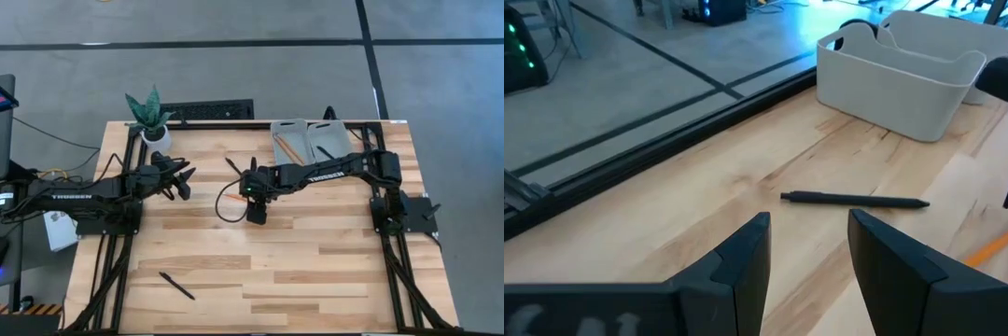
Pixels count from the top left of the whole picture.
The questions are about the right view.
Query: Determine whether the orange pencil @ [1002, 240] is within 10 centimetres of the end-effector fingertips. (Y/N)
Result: N
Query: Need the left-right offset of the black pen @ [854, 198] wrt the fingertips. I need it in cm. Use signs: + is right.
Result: 6.1
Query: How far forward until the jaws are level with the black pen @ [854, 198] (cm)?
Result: 17.0
